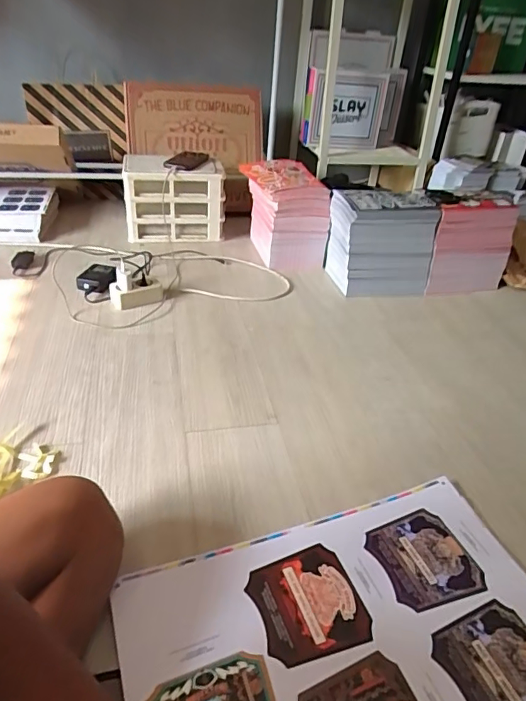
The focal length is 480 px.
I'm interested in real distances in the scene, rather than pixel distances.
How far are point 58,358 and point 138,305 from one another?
0.764 feet

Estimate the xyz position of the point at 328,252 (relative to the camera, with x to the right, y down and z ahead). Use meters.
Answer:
(0.172, -0.259, 1.274)

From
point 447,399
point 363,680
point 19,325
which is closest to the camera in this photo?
point 363,680

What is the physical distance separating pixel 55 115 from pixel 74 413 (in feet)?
3.966

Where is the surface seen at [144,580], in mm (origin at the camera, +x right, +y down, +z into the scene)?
(-140, 272, 571)

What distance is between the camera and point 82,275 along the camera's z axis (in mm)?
1191

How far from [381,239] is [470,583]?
785 mm

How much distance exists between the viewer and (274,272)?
4.335 feet

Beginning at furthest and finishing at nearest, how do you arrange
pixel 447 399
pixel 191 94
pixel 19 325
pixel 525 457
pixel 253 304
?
pixel 191 94 → pixel 253 304 → pixel 19 325 → pixel 447 399 → pixel 525 457

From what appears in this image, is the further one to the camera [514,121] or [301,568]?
[514,121]

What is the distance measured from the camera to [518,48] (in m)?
1.509

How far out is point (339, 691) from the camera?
0.494m

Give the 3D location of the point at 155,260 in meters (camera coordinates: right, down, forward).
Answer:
(-0.302, -0.251, 1.347)

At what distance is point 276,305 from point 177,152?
777 millimetres

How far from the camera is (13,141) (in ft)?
4.315

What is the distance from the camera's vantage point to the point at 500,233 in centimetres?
121.1

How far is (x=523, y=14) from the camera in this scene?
1.447 m

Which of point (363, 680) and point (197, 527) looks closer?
point (363, 680)

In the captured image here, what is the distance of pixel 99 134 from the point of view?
5.282ft

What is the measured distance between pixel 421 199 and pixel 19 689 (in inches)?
46.43

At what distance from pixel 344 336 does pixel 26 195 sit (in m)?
1.120

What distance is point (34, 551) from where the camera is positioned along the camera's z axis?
483mm

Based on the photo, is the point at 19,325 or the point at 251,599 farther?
the point at 19,325
